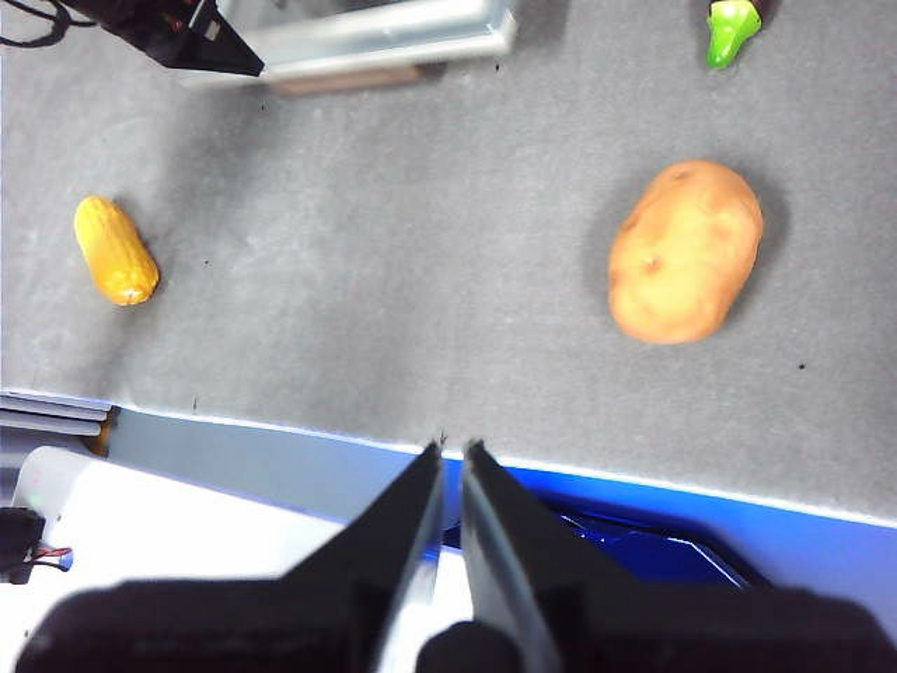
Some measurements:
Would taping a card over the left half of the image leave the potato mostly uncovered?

yes

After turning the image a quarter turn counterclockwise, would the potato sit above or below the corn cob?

above

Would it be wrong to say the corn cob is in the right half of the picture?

yes

